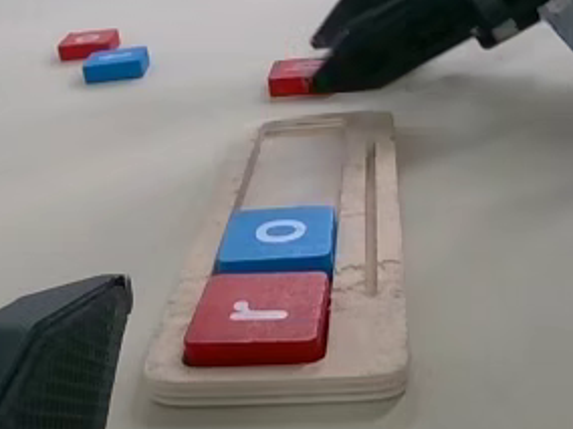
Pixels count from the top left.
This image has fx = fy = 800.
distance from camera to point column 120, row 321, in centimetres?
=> roughly 10 centimetres
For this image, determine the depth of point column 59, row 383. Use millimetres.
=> roughly 79 millimetres
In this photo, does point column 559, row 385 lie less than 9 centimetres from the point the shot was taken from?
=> no
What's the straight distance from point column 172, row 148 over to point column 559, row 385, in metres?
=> roughly 0.20 metres
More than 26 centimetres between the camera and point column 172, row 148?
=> yes
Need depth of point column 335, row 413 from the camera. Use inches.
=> roughly 7 inches
